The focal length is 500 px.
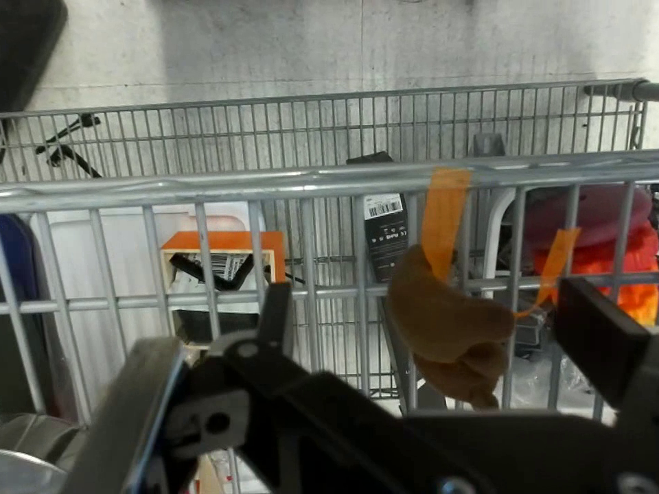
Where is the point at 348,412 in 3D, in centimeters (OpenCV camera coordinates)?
(0.3, 2.9, 8.9)

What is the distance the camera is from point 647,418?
84 mm

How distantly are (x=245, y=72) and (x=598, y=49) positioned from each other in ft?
1.97

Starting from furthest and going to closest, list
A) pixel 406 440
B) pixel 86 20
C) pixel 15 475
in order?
pixel 86 20 > pixel 15 475 > pixel 406 440

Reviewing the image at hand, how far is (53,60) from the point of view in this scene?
2.844 feet

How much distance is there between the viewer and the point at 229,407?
0.11 meters

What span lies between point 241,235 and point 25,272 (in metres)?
0.27

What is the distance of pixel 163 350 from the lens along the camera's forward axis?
11.2 centimetres

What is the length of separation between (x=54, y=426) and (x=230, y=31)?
766mm

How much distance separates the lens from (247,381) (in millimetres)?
112

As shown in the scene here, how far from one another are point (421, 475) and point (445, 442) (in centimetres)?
1.5

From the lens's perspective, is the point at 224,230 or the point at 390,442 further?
the point at 224,230

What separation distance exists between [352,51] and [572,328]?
2.614 ft

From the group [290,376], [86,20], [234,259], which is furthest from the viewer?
[86,20]

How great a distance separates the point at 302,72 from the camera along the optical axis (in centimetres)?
86.5

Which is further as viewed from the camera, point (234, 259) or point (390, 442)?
point (234, 259)

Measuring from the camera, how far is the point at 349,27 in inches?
33.16

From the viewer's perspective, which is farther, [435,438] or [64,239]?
[64,239]

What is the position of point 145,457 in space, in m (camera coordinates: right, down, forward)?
(-0.031, 0.035, 0.084)

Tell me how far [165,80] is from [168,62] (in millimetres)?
30

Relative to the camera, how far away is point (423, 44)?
33.42 inches

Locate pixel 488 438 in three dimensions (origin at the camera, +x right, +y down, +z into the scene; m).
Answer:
(0.029, 0.035, 0.090)

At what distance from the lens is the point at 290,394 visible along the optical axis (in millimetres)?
101
